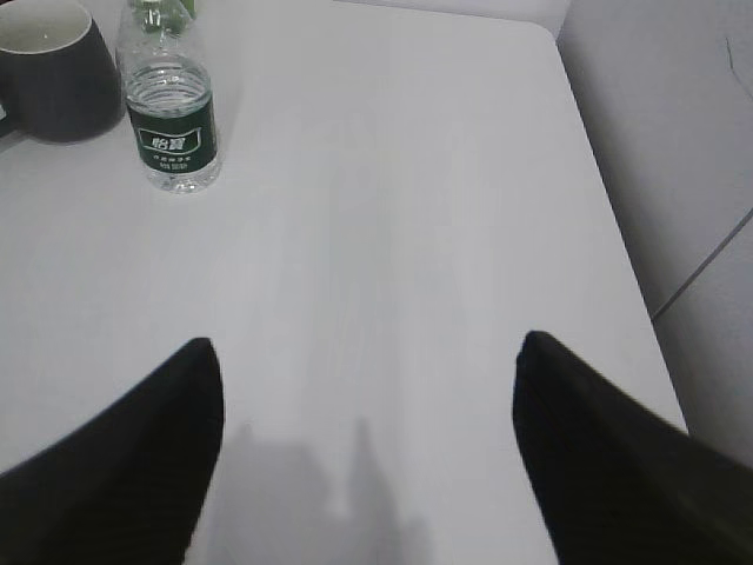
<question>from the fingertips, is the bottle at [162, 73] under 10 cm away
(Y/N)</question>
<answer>N</answer>
